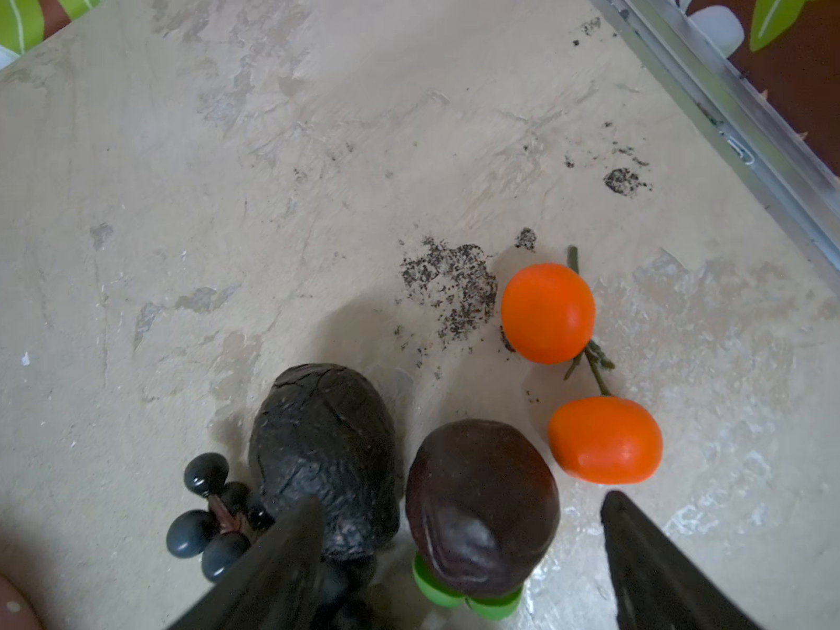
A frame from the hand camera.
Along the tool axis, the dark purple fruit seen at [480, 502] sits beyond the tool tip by 1.9 cm.
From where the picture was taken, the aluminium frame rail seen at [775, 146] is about 20.5 cm away.
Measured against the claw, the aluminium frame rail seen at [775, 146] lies right.
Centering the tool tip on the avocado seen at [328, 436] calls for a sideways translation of 5.0 cm left.
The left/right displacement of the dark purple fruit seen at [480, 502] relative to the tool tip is 0.7 cm right.
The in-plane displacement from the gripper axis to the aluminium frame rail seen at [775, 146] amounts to 18.2 cm right and 7.8 cm up.
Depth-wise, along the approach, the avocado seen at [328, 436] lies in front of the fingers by 3.8 cm.
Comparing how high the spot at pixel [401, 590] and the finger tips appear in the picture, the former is lower.
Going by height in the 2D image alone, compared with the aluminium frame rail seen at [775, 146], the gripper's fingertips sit lower.
